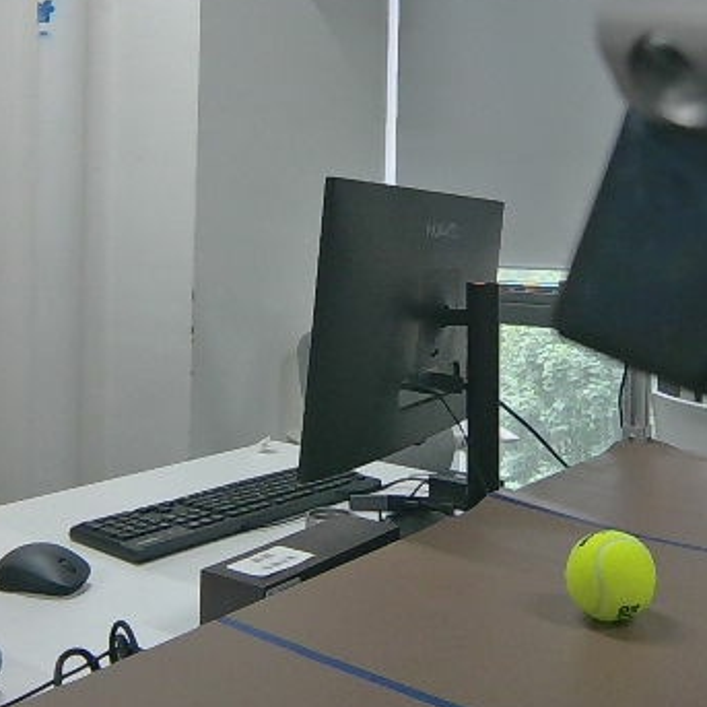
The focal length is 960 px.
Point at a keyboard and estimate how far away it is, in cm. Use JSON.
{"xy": [151, 532], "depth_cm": 116.4}
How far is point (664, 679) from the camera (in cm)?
64.1
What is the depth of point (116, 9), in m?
2.359
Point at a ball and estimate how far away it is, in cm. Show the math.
Pixel: (609, 567)
Edge pixels: (565, 576), (656, 576)
Size in the image = 656 - 565 = 91 px
Actual size ~ 6.8 cm
Distance from the camera = focal length * actual size / size in the image = 960 * 6.8 / 91 = 71.7 cm
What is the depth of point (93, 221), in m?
2.394
